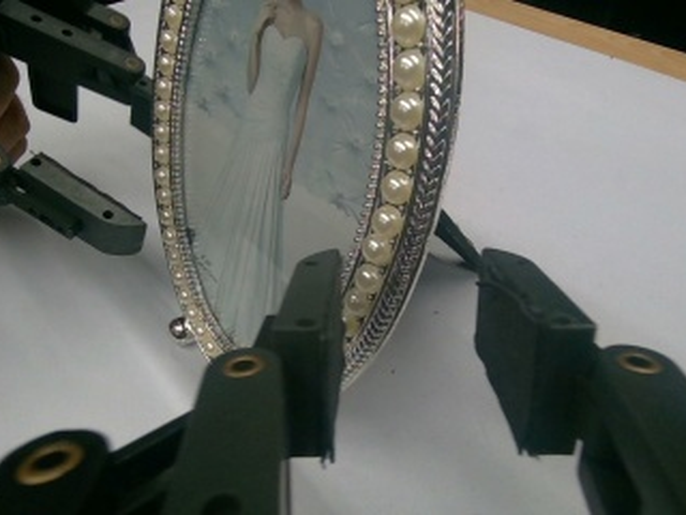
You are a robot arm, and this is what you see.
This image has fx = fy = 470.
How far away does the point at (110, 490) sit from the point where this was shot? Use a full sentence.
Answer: The point at (110, 490) sits 57 mm from the camera.
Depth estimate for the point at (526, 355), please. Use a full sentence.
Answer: The point at (526, 355) lies at roughly 74 mm from the camera.
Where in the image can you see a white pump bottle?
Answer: I can't tell, because I don't see any white pump bottle.
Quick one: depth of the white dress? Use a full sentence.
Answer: The white dress lies at roughly 145 mm from the camera.
